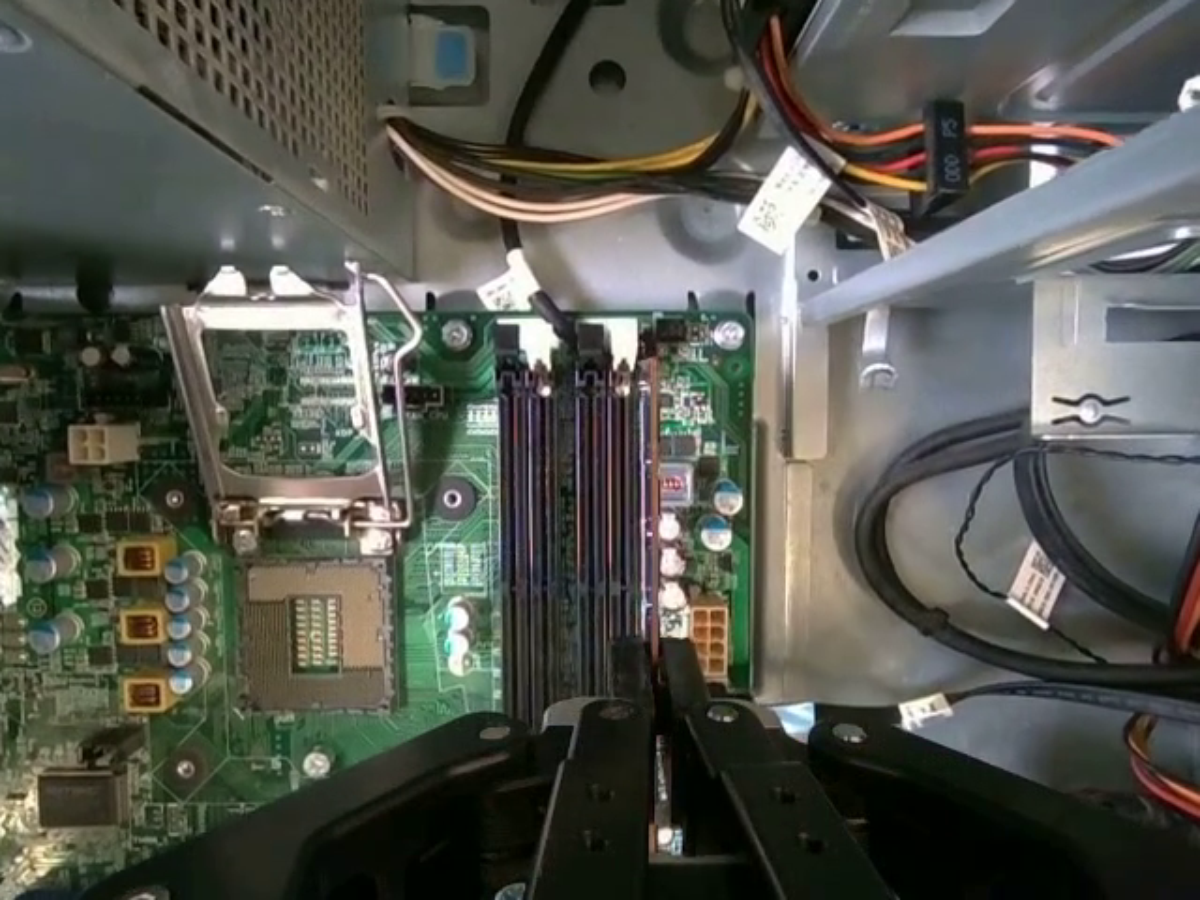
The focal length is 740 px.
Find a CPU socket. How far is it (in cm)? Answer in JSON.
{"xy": [310, 629], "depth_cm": 20.0}
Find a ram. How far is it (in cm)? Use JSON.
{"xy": [649, 505], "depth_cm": 19.3}
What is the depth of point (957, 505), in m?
0.215
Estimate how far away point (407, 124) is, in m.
0.180
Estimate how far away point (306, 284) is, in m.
0.171
